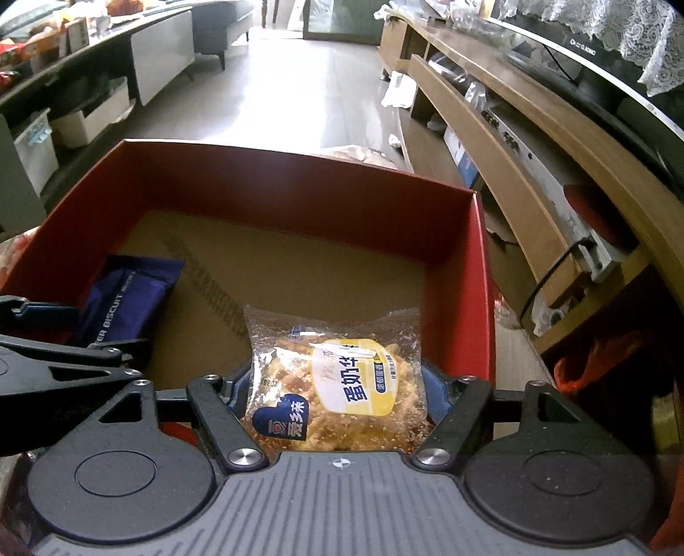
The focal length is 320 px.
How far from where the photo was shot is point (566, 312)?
29.0 cm

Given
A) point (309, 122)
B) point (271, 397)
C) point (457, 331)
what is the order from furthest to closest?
point (309, 122) → point (457, 331) → point (271, 397)

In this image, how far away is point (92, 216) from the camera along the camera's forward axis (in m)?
0.183

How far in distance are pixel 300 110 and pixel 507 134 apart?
0.839 metres

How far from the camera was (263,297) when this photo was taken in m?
0.204

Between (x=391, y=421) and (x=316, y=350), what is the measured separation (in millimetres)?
38

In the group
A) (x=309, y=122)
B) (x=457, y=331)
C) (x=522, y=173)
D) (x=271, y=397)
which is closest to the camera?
(x=271, y=397)

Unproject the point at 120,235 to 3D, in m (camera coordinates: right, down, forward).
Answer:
(-0.184, -0.044, 0.217)

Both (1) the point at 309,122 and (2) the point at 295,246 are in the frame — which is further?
(1) the point at 309,122

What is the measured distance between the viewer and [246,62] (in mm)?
1355

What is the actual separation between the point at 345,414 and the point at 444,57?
0.748 meters

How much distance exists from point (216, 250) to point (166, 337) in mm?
75

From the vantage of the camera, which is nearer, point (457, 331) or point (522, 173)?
point (457, 331)

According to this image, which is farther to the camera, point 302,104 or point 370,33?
point 370,33

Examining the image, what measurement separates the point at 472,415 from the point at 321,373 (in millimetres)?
57

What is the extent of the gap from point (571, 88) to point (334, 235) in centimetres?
55.7

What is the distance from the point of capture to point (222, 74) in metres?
1.214

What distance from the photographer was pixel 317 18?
175.2 centimetres

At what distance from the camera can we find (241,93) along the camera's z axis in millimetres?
1059

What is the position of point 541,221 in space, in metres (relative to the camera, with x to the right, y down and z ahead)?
(0.190, -0.064, 0.257)

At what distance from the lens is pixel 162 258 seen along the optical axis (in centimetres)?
19.9

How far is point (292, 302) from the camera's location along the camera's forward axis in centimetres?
20.4

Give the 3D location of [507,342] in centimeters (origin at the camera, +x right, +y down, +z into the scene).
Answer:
(11.7, 3.8, 20.2)
